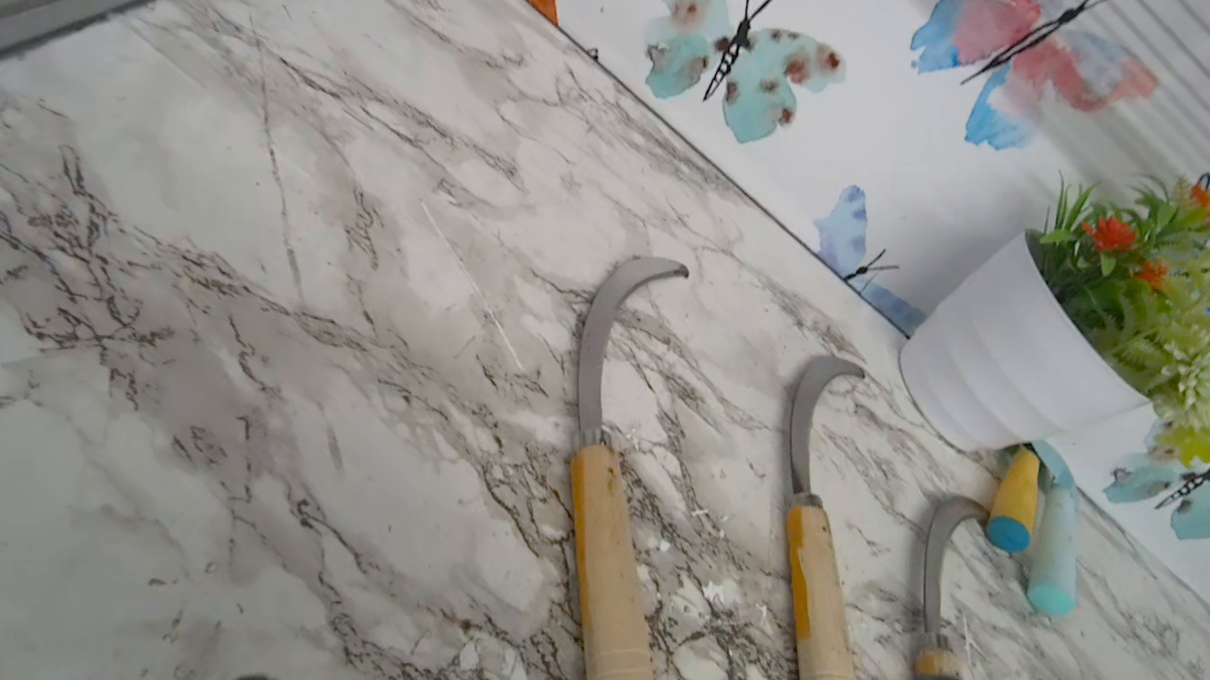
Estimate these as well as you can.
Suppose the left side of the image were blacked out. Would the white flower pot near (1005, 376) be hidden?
No
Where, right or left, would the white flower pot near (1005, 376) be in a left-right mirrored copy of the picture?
Left
